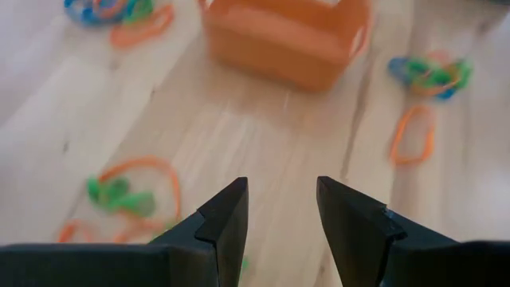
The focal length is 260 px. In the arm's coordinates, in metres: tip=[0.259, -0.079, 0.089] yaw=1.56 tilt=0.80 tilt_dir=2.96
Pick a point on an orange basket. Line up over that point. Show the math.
Orange basket: at (296, 55)
Going straight down, the gripper lands at: (247, 225)
Gap right in the picture ≈ 0.033 m
Gap up in the picture ≈ 0.133 m
Picture right, in the arm's axes = (cos(yaw), sin(yaw)) = (cos(1.56), sin(1.56)) = (0.011, 1.000)
Picture up, in the arm's axes = (-sin(yaw), cos(yaw)) = (-1.000, 0.011)
Move = gap right × picture right + gap up × picture up = 0.033 × (0.011, 1.000) + 0.133 × (-1.000, 0.011) = (-0.133, 0.034) m
Target = tip + move = (0.259, -0.079) + (-0.133, 0.034) = (0.126, -0.045) m
Distance to move = √((-0.133)² + 0.034²) = 0.137 m
Lined up before moving (within 0.02 m)? 0.137 ≥ 0.02, so no
